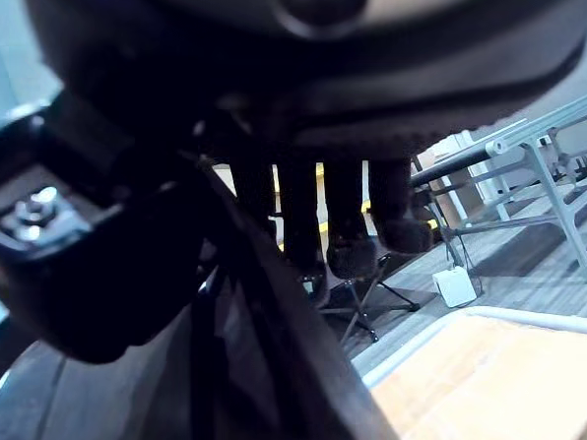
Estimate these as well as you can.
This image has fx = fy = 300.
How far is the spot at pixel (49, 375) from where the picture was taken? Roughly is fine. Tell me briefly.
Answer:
7 cm, roughly.
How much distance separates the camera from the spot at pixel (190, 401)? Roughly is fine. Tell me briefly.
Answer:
Roughly 6 cm from the viewpoint.
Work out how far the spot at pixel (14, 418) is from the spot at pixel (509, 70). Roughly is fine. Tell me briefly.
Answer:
Somewhere around 13 cm.
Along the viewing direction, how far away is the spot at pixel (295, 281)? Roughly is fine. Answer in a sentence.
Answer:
The depth is 7 cm.
